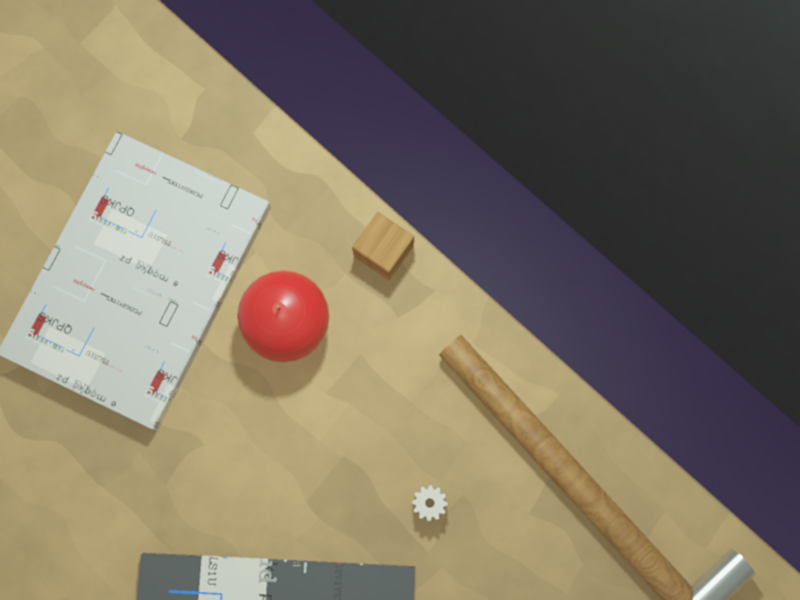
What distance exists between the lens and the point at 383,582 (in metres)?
0.96

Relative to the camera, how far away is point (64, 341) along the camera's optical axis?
0.99 metres

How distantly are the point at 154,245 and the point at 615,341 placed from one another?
43.12 inches

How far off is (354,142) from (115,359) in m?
1.08

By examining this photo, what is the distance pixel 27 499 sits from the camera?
0.98m

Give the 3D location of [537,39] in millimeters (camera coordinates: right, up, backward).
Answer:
(165, 312, -1480)

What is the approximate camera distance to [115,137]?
3.346 ft

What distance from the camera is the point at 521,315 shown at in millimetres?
1958

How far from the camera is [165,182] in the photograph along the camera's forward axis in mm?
1013

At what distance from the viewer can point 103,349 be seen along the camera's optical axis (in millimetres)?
987

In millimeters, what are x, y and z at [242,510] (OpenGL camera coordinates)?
(-125, -167, -983)

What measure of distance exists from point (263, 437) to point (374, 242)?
18.0 cm

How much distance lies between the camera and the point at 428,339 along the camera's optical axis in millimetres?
1007

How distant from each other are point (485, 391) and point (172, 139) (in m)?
0.34

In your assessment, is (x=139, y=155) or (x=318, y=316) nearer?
(x=318, y=316)
